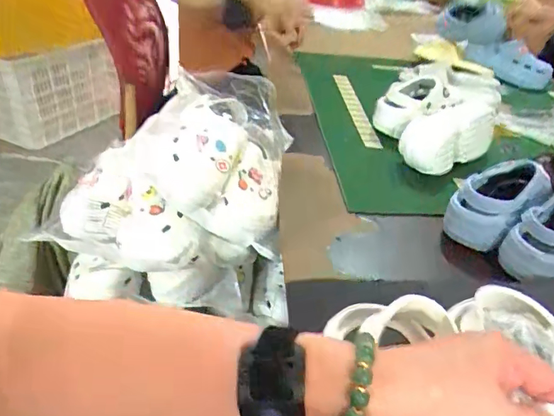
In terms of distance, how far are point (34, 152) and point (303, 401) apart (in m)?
1.856

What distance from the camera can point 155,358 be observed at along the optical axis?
0.281 metres

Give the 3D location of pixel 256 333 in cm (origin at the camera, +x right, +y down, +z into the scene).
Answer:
(-1.2, 7.4, 27.4)

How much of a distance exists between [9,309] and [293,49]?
4.279 feet

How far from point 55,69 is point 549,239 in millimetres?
1665

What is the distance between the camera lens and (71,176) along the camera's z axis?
29.22 inches

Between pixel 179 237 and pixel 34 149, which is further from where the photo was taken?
pixel 34 149

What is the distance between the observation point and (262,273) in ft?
2.808

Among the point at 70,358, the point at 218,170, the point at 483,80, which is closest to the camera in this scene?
the point at 70,358

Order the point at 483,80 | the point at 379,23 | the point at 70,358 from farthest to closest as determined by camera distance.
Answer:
the point at 379,23, the point at 483,80, the point at 70,358

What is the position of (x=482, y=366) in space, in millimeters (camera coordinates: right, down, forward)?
(110, 84, 243)

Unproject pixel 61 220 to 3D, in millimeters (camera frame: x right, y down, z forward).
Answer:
(-337, 19, 744)

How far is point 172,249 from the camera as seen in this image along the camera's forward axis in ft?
2.304

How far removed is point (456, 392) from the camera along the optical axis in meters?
0.237

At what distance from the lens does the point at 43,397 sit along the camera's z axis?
0.282 m

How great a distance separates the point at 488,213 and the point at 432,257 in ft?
0.502

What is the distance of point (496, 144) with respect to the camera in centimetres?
108.6

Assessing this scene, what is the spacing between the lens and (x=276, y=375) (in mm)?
255

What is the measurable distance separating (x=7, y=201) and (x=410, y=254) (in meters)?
1.411

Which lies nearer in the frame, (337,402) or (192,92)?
(337,402)

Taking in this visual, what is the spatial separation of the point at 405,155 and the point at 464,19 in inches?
22.92

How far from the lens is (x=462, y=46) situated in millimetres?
1294

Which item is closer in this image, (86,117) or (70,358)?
(70,358)
